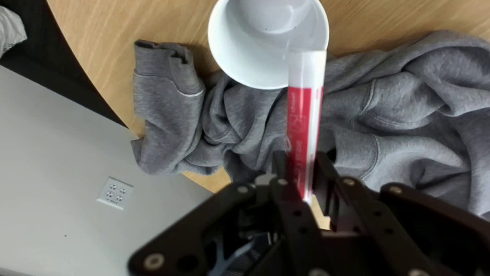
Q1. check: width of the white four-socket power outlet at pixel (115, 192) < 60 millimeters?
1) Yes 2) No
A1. 2)

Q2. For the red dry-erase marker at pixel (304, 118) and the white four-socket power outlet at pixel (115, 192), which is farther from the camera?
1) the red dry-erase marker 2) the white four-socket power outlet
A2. 2)

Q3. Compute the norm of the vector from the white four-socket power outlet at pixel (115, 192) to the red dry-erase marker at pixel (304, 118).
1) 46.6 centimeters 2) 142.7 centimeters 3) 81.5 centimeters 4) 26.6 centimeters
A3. 2)

